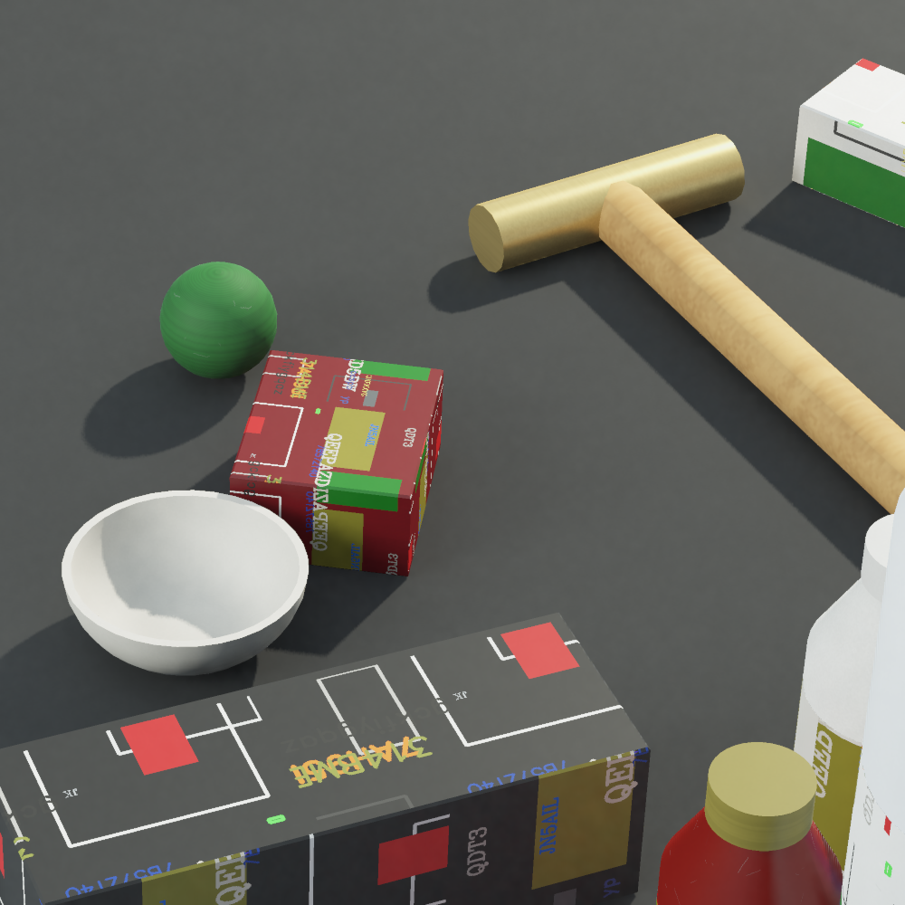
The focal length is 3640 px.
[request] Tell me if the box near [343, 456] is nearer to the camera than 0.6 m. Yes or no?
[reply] no
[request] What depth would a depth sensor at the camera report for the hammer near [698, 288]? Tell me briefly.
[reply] Somewhere near 1.35 m.
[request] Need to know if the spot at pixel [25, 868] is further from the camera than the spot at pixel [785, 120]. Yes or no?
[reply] no
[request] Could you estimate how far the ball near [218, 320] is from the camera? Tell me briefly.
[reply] Somewhere near 1.31 m.
